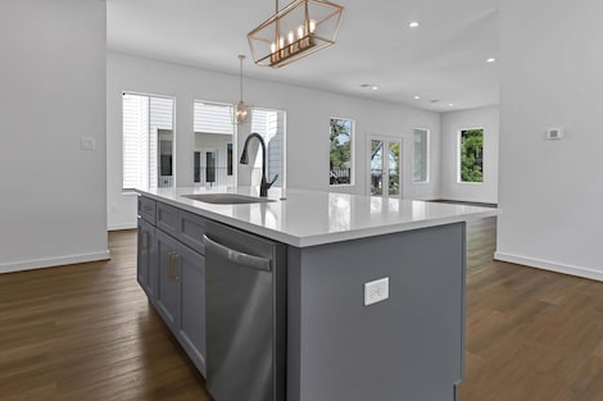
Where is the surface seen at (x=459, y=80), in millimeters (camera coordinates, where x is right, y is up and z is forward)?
(3231, 2458, 7118)

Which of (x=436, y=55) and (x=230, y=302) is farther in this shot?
(x=436, y=55)

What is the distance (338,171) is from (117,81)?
200 inches

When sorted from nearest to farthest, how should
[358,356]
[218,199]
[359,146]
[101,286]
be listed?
[358,356] < [218,199] < [101,286] < [359,146]

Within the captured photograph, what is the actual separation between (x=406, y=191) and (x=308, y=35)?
886 cm

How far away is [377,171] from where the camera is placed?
970 cm

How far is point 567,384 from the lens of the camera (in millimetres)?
1764

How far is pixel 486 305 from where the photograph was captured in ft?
9.00

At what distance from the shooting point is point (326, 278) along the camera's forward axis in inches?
45.2

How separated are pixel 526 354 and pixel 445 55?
16.2 ft

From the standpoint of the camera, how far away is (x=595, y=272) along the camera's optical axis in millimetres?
3273

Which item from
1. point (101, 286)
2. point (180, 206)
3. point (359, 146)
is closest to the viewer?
point (180, 206)

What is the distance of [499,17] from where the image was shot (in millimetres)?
3892

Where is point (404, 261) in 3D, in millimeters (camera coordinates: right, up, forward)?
(386, -226, 1348)

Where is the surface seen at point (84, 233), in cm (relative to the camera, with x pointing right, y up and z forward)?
(-231, -34, 405)

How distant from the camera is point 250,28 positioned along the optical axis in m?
4.64

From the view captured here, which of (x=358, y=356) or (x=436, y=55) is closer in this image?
(x=358, y=356)

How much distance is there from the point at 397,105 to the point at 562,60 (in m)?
6.68

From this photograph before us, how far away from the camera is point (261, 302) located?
4.02 ft

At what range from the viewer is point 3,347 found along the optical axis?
88.2 inches

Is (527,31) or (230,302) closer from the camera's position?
(230,302)

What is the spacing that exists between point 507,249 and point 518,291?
1.01m

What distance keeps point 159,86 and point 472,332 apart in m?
5.94
